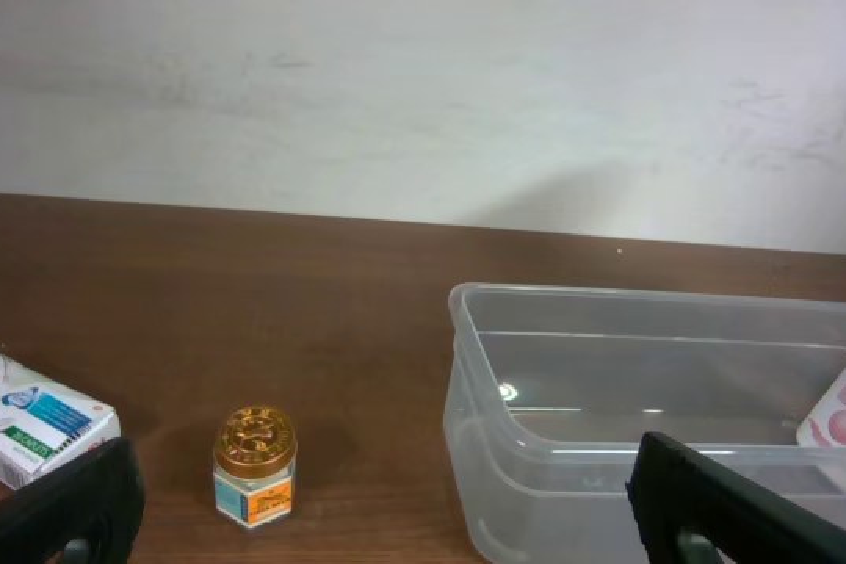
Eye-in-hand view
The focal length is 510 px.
In the camera image, with column numbers increasing rightward, does the gold lid have a smaller or larger column number than the gripper? smaller
To tow the box @ column 19, row 422 toward the nearer side edge of the picture, do you pull it left? yes
